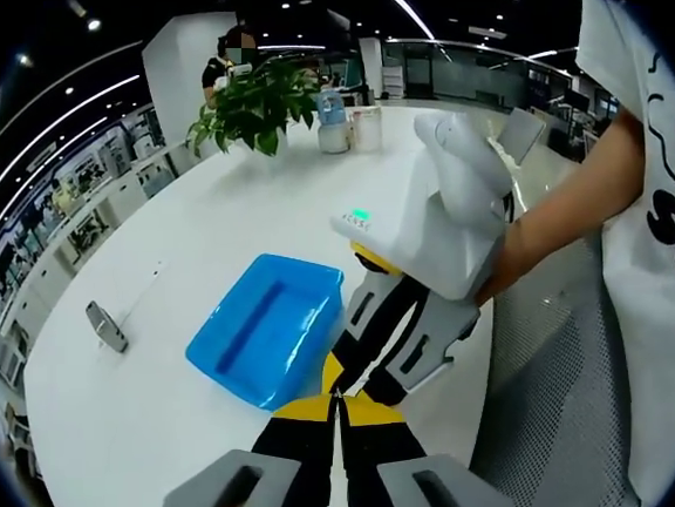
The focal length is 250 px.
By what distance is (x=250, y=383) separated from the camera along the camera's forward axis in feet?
0.767

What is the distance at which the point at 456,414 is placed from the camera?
0.598 ft

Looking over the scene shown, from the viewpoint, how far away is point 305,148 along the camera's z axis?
796mm

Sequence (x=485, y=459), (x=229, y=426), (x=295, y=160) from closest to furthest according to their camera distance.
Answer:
(x=485, y=459) < (x=229, y=426) < (x=295, y=160)

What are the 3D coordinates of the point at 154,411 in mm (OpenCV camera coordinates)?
(-242, 198, 206)

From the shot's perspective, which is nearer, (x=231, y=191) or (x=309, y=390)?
(x=309, y=390)

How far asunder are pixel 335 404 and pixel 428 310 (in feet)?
0.237

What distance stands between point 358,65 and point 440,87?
372.7 centimetres

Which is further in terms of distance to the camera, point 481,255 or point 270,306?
point 270,306

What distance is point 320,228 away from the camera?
0.430 metres

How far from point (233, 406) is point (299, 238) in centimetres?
28.1

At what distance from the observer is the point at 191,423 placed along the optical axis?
7.85 inches

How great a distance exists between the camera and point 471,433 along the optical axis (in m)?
0.163

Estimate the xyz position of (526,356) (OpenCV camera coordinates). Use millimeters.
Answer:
(219, 113, 205)

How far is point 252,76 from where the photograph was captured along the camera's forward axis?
52.1 cm

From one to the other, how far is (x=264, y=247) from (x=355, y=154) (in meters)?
0.432

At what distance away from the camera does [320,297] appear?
310 millimetres

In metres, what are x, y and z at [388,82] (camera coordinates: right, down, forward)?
(0.991, -3.436, 4.026)

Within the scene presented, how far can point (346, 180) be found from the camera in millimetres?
562

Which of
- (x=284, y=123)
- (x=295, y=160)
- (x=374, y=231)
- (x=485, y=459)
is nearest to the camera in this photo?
(x=374, y=231)

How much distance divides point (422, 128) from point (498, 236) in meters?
0.055

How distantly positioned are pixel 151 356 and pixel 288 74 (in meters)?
0.703

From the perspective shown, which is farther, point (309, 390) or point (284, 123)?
point (284, 123)
